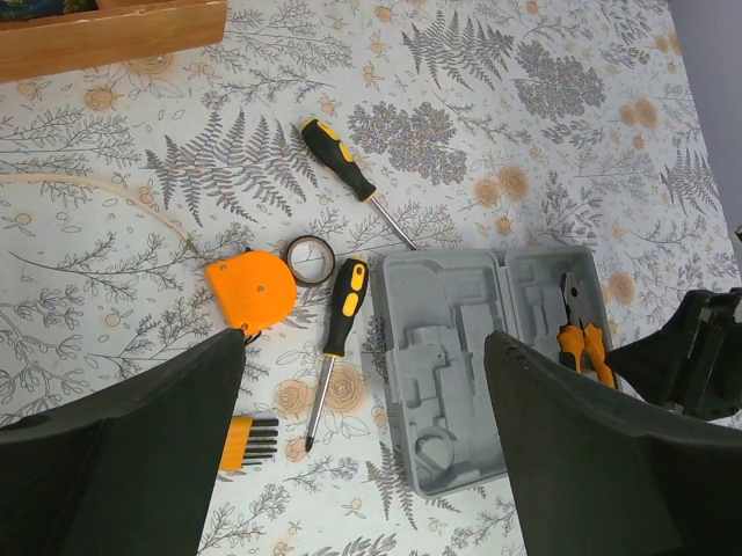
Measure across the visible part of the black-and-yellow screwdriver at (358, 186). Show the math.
Real size ≈ 13.0 cm
Edge pixels: (307, 122), (401, 239)
Apparent size = √((401 − 307)² + (239 − 122)²) = 150 px
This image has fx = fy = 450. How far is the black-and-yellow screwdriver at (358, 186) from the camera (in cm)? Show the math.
Distance from the camera = focal length × real size / apparent size = 450 × 13.0 / 150 = 39.0 cm
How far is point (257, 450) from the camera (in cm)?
32.9
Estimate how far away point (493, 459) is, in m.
0.391
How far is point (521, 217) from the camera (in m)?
0.479
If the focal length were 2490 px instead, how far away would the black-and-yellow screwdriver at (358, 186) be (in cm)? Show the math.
Distance from the camera = focal length × real size / apparent size = 2490 × 13.0 / 150 = 215.8 cm
